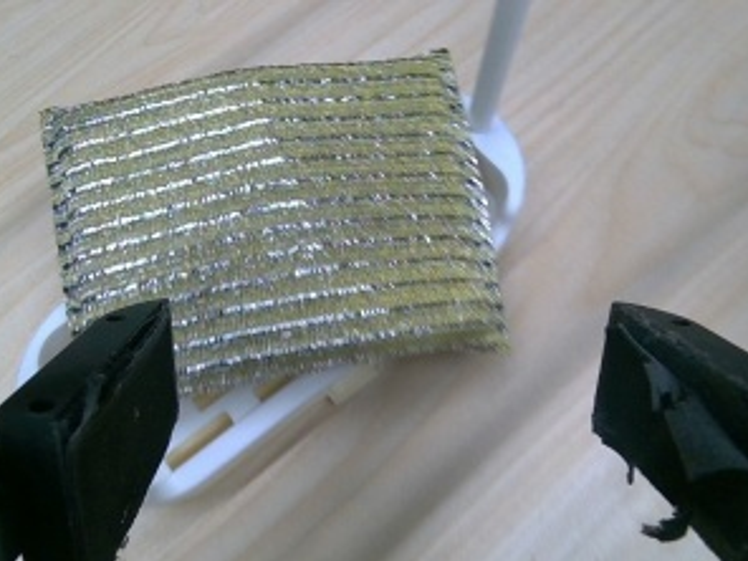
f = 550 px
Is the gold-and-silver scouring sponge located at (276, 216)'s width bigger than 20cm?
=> nope
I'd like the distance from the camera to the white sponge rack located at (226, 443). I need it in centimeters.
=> 15.5cm
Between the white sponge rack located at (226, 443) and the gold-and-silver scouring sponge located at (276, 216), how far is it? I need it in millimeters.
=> 65mm
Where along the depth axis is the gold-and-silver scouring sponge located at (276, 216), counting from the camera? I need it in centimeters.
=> 14.6cm
